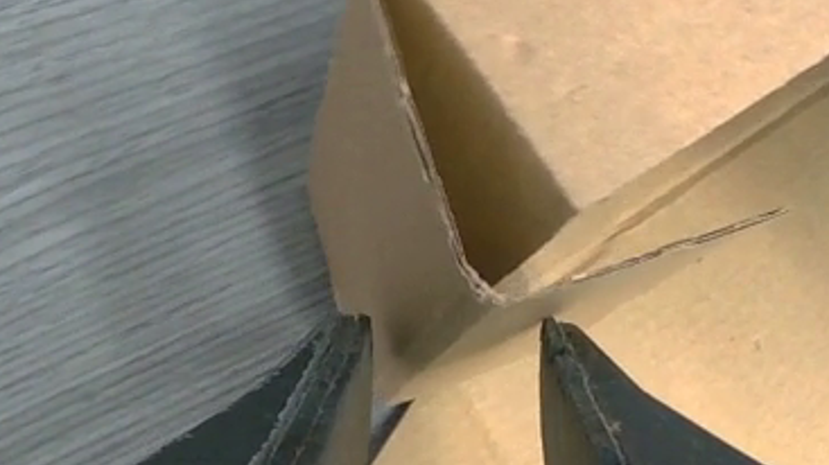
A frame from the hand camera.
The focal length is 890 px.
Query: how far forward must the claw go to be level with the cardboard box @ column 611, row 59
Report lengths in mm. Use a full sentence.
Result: The approach depth from the fingertips to the cardboard box @ column 611, row 59 is about 17 millimetres.
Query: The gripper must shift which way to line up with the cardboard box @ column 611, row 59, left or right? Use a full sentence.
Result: With respect to the fingers, the cardboard box @ column 611, row 59 is located on the right.
